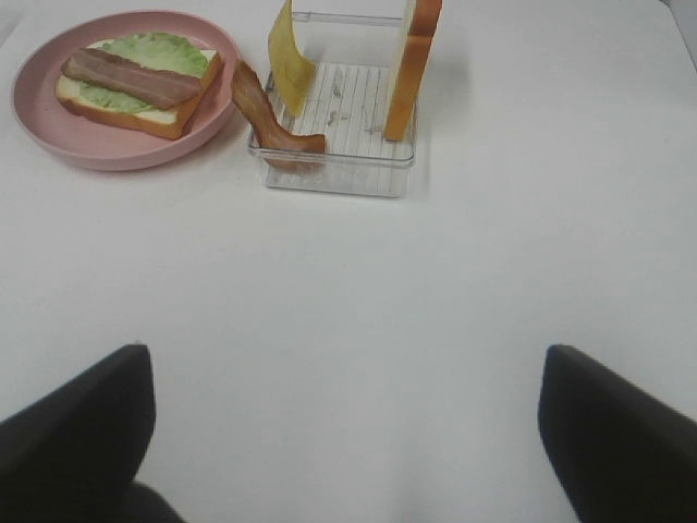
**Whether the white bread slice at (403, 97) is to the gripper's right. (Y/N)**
Y

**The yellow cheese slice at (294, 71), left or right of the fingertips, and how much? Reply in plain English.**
Measured sideways from the fingers, the position of the yellow cheese slice at (294, 71) is 4.1 cm to the left.

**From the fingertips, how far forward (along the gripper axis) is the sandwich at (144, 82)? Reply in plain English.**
The forward offset of the sandwich at (144, 82) from the gripper's fingertips along the gripper's axis is 40.2 cm.

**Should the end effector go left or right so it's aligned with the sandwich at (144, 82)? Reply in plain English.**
To line up with the sandwich at (144, 82), the gripper must shift left.

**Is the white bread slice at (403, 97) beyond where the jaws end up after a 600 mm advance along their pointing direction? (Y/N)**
N

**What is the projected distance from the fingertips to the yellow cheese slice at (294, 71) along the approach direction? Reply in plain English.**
Projected onto the approach axis, the distance from the fingertips to the yellow cheese slice at (294, 71) comes to 42.9 cm.

